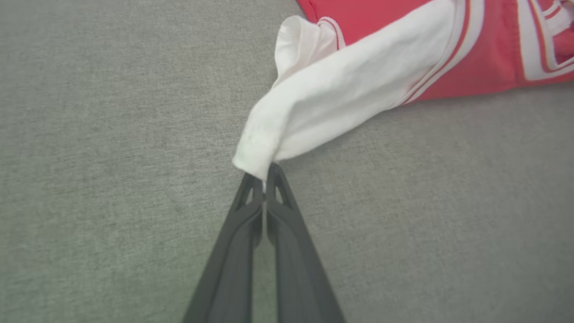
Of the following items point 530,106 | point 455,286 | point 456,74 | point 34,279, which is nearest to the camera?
point 34,279

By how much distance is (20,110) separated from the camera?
0.444ft

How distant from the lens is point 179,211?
0.412 feet

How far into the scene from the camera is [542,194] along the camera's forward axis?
0.17 m

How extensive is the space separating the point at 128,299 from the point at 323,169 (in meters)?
0.12

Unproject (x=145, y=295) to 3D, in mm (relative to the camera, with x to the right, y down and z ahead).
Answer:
(-65, 62, 109)

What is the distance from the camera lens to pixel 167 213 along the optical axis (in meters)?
0.12

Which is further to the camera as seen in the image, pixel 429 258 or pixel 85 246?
pixel 429 258

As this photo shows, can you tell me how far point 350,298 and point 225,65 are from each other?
0.16 metres

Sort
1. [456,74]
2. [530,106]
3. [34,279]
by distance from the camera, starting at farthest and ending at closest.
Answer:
[530,106], [456,74], [34,279]

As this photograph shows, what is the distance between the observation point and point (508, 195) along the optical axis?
16.5 cm

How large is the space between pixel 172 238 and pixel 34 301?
0.07 meters

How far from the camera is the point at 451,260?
142 mm

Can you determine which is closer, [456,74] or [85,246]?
[85,246]

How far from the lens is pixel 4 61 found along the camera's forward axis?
152 mm

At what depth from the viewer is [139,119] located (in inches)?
5.63

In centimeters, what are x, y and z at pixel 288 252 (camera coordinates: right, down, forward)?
(0.0, 2.4, 6.7)

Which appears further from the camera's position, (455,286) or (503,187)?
(503,187)

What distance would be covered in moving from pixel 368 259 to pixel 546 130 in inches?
7.55

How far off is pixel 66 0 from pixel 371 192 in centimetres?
29.8

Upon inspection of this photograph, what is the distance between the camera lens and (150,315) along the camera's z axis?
0.11 meters

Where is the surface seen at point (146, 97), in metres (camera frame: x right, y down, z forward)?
(-0.090, -0.041, 0.150)

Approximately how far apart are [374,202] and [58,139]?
0.19 meters
